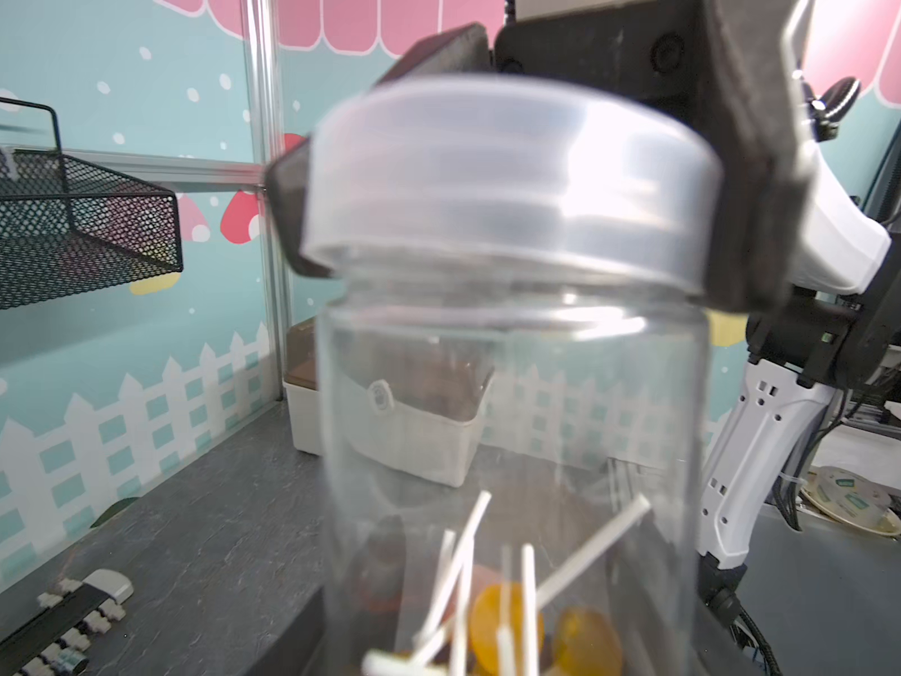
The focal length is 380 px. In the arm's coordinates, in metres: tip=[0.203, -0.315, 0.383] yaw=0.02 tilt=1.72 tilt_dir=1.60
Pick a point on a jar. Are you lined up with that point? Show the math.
Jar: pixel (575, 437)
Where the gripper would land if it went straight down: below the image
Gap right in the image ≈ 0.005 m
Gap up in the image ≈ -0.028 m (measured in the arm's xy plane; from this camera angle, the point appears above the landing spot)
Image right, in the arm's axes = (cos(yaw), sin(yaw)) = (cos(0.02), sin(0.02)) = (1.000, 0.020)
Image up, in the arm's axes = (-sin(yaw), cos(yaw)) = (-0.020, 1.000)
Move = gap right · image right + gap up · image up = 0.005 · (1.000, 0.020) + (-0.028) · (-0.020, 1.000) = (0.006, -0.028) m
Target = tip + move = (0.203, -0.315) + (0.006, -0.028) = (0.209, -0.343) m
Length of the move = √(0.006² + (-0.028)²) = 0.029 m
Lined up (within 0.02 m)? 0.029 ≥ 0.02, so no
